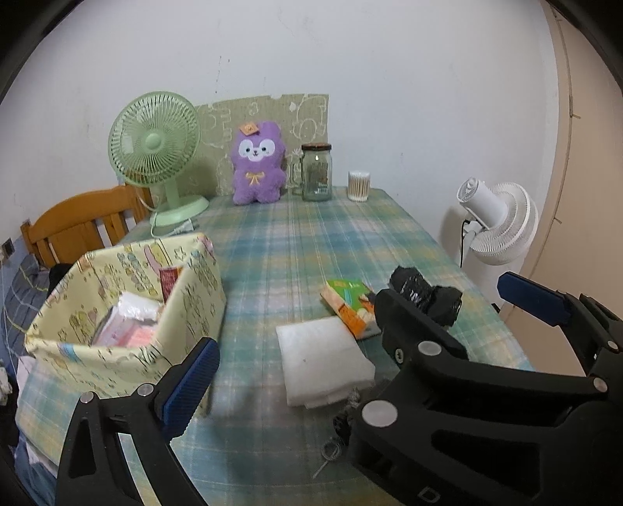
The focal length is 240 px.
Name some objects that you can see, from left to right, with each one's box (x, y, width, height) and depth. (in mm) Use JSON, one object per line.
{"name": "white plastic package", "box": [92, 292, 71, 55], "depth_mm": 220}
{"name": "green desk fan", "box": [108, 91, 101, 136], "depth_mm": 349}
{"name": "red packet", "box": [160, 266, 23, 37], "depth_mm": 189}
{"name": "purple plush toy", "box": [231, 121, 55, 84], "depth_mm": 522}
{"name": "white folded cloth", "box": [276, 316, 99, 92], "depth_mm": 195}
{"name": "glass mason jar", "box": [301, 143, 31, 59], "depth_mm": 524}
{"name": "cotton swab container", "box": [347, 172, 23, 30], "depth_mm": 565}
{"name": "white fan", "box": [457, 177, 82, 88], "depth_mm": 536}

